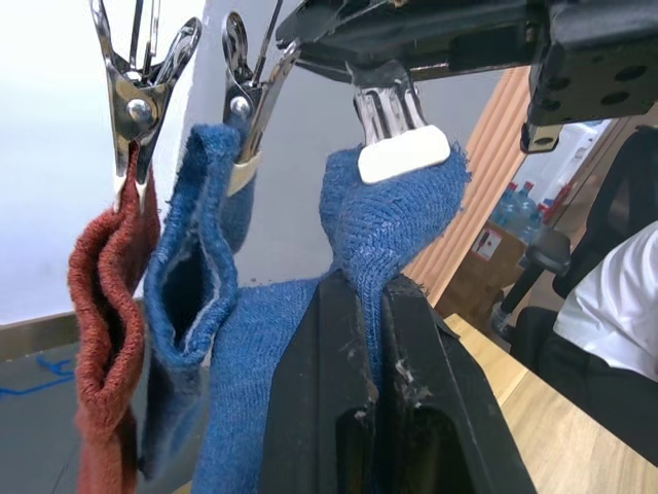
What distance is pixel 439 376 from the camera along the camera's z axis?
6.2 centimetres

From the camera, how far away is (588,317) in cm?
90.6

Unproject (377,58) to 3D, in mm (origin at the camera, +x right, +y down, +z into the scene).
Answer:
(15, -55, 117)

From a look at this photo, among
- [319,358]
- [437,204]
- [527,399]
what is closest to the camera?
[319,358]

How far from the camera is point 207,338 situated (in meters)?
0.106

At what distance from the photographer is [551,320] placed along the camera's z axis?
37.03 inches

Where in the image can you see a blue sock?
(195,308)

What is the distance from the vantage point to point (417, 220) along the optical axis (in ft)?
0.290

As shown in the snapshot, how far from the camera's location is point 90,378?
105 millimetres

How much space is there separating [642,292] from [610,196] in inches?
10.24

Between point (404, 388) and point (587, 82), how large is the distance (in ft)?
0.303

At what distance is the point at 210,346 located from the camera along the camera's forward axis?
0.348ft

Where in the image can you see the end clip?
[399, 144]

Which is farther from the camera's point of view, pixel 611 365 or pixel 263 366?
pixel 611 365

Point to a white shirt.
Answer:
(607, 339)

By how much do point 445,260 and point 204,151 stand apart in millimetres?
329

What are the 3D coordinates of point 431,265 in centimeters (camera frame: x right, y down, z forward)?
(10.7, 2.0, 40.7)

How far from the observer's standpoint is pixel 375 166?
0.331 ft

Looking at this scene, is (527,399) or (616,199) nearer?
(527,399)
